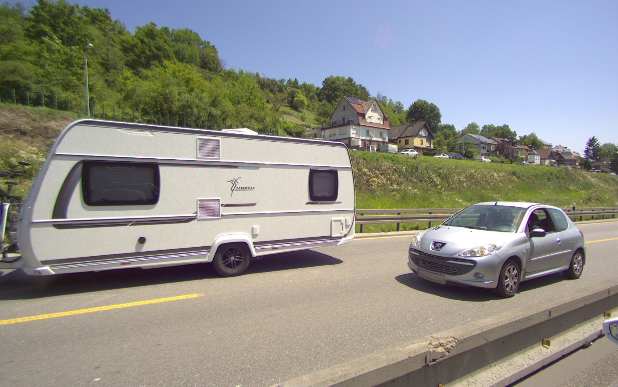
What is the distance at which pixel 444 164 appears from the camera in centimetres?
4075

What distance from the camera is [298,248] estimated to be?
642cm

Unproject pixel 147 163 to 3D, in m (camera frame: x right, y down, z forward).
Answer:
(-2.57, -0.48, 4.98)

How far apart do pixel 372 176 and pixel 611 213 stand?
3095cm

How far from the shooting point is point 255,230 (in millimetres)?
5901

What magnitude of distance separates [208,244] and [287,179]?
6.19 feet

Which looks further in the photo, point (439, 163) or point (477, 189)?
point (439, 163)

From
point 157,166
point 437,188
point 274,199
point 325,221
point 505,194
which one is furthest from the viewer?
point 505,194

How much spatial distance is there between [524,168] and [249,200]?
74281mm

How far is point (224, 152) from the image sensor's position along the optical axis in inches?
220

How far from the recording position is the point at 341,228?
6.94 metres

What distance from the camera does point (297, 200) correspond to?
6.37 meters

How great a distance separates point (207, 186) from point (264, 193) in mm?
1044

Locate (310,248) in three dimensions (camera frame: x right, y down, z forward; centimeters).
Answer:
(-2, 104, 658)

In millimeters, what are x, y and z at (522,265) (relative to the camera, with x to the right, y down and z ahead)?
(3386, 1080, 5088)

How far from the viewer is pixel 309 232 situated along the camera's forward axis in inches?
257

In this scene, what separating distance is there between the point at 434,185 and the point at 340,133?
115 feet

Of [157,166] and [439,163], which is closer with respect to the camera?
[157,166]

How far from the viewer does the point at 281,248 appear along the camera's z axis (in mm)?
6229

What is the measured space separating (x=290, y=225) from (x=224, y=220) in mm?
1308

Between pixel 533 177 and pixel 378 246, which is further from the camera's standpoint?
pixel 533 177

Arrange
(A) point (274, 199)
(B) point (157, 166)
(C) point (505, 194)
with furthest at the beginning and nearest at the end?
(C) point (505, 194) → (A) point (274, 199) → (B) point (157, 166)

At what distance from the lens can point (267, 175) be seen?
6.00 m
